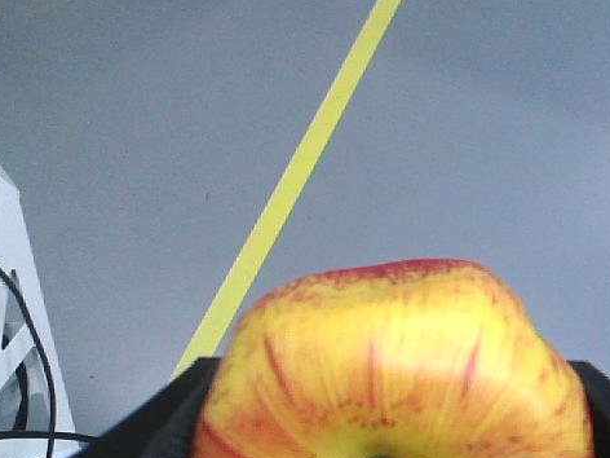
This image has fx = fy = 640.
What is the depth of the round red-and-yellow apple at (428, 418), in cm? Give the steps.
True size ≈ 5.9 cm
Opposite edges: (199, 418), (588, 418)
Apparent size = 588 − 199 = 389 px
Depth = focal length × true size / apparent size = 640 × 5.9 / 389 = 9.7 cm
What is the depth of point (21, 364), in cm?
55.1
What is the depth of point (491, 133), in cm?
135.8
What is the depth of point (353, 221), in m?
1.318
